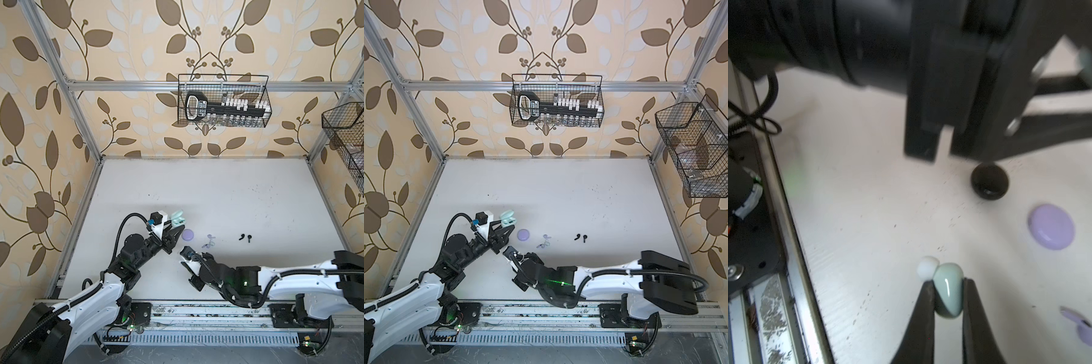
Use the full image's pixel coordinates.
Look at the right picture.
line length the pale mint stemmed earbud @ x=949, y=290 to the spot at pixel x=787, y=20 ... 11.9 cm
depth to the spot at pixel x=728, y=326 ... 21.1 cm
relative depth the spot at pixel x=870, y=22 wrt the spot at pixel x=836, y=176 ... -21.0 cm
